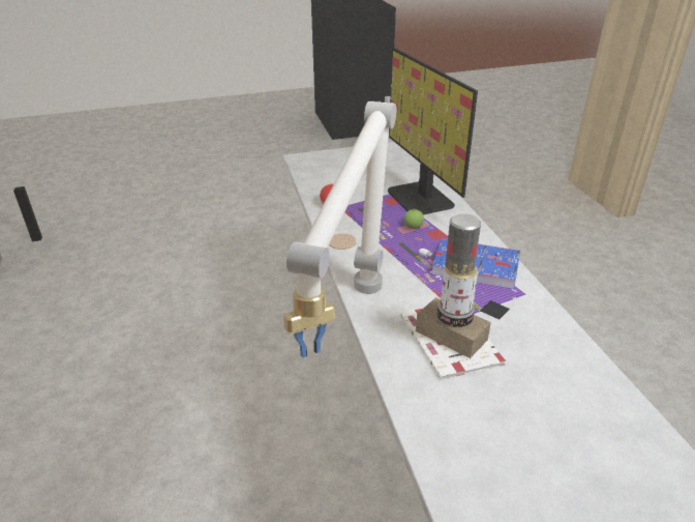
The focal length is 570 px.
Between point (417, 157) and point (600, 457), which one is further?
point (417, 157)

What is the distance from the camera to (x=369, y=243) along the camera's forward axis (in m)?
1.530

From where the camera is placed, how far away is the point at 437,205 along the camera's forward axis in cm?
198.8

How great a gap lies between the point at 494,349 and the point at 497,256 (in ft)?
1.252

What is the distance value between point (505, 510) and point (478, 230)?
0.546 meters

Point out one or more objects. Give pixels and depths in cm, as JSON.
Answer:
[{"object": "monitor", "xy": [431, 131], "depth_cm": 186.0}, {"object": "can", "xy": [458, 291], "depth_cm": 130.8}, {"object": "tile", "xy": [494, 310], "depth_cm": 152.6}, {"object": "coaster", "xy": [342, 241], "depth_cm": 181.1}]

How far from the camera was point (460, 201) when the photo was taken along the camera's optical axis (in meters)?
2.035

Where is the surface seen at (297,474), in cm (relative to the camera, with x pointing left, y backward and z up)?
(18.6, -210.3, -78.8)

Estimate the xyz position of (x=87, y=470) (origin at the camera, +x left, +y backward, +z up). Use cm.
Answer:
(98.4, -210.3, -79.3)

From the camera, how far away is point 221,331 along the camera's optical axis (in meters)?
2.762

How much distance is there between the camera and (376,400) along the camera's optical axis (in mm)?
2407

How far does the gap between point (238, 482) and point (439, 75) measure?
5.121ft

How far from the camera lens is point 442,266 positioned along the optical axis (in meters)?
1.644

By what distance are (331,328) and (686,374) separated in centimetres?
154.7

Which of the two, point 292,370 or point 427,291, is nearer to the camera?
point 427,291

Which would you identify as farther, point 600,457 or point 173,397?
point 173,397

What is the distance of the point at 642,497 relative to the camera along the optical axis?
108.4cm

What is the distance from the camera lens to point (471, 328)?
1.362 m
